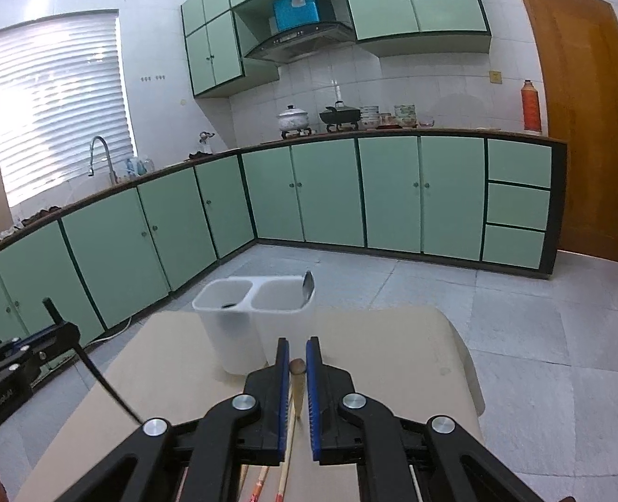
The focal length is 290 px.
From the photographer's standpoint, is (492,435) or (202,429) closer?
(202,429)

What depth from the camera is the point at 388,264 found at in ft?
5.54

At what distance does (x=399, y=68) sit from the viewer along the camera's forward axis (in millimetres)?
1675

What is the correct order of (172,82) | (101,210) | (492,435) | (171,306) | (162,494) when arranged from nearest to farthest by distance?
(162,494) → (492,435) → (101,210) → (171,306) → (172,82)

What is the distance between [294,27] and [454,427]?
6.757 ft

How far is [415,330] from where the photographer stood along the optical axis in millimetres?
409

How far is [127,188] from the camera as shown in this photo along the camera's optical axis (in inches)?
51.71

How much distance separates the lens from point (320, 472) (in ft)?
0.73

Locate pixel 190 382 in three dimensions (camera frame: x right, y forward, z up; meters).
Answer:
(-0.172, 0.361, -0.189)

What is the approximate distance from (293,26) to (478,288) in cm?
191.3

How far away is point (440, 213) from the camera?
146.9cm

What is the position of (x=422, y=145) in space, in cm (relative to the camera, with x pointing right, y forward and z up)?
(59.7, 136.6, 56.2)

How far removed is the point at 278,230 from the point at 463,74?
1.80 meters

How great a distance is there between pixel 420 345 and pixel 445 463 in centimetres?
36.4

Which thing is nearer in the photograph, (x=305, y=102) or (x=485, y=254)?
(x=485, y=254)

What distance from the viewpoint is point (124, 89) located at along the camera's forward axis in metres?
1.60

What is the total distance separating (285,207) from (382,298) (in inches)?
39.52

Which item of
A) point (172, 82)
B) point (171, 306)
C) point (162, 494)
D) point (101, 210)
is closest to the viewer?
point (162, 494)

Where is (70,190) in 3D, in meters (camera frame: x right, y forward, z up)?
(-1.580, 1.400, 0.443)

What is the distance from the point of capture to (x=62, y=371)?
3.354 feet

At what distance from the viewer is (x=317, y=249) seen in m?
2.05

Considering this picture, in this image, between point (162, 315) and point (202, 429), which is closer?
point (202, 429)

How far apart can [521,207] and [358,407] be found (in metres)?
1.59
